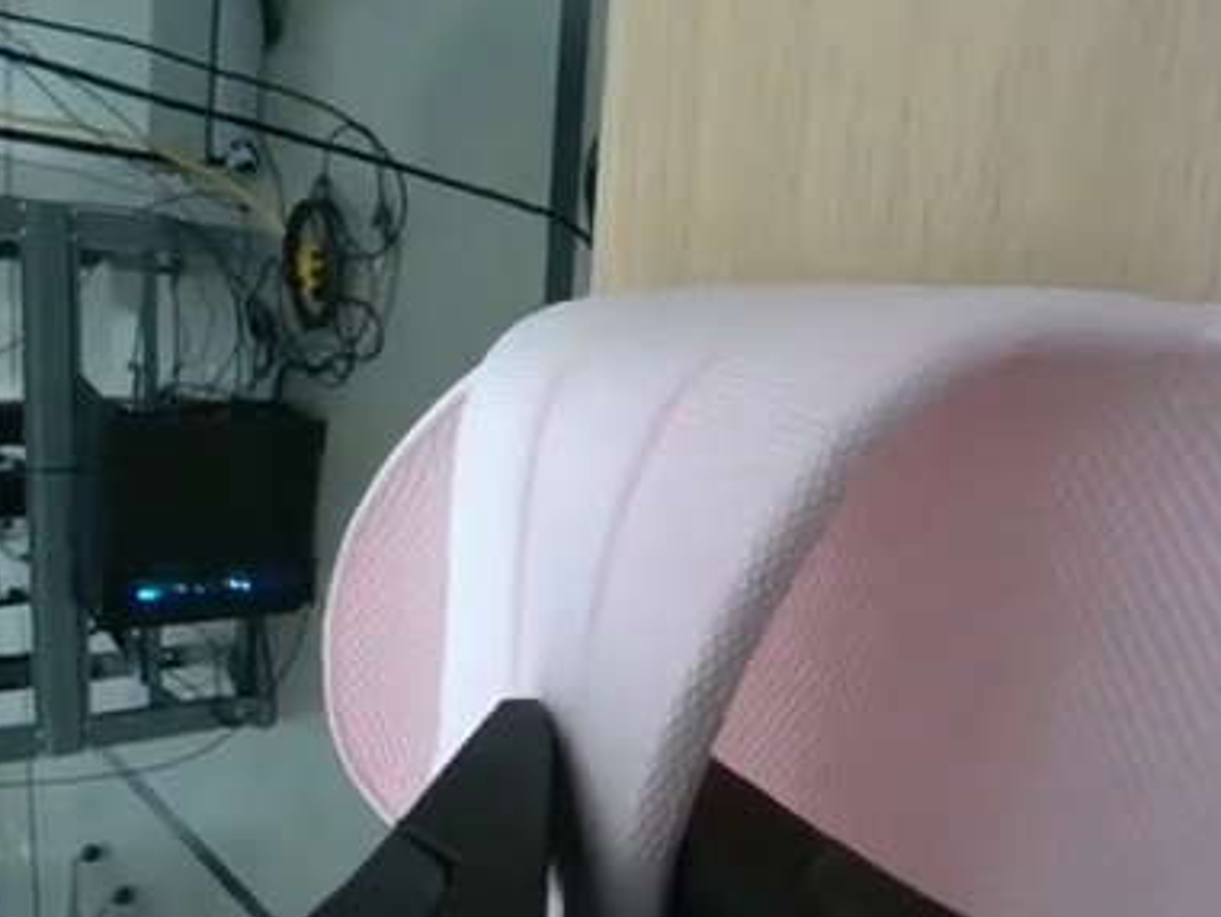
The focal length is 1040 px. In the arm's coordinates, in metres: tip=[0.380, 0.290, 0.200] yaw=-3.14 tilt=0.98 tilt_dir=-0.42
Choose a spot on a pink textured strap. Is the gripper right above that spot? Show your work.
Pink textured strap: at (969, 604)
Spot straight below the gripper: (832, 726)
Offset right in the picture ≈ 0.014 m
Offset up in the picture ≈ 0.016 m
Picture right, in the arm's axes = (cos(yaw), sin(yaw)) = (cos(-3.14), sin(-3.14)) = (-1.000, -0.002)
Picture up, in the arm's axes = (-sin(yaw), cos(yaw)) = (0.002, -1.000)
Move = offset right × picture right + offset up × picture up = 0.014 × (-1.000, -0.002) + 0.016 × (0.002, -1.000) = (-0.014, -0.016) m
Goal = tip + move = (0.380, 0.290) + (-0.014, -0.016) = (0.366, 0.274) m
Distance to move = √((-0.014)² + (-0.016)²) = 0.021 m
Lined up (within 0.02 m)? 0.021 ≥ 0.02, so no
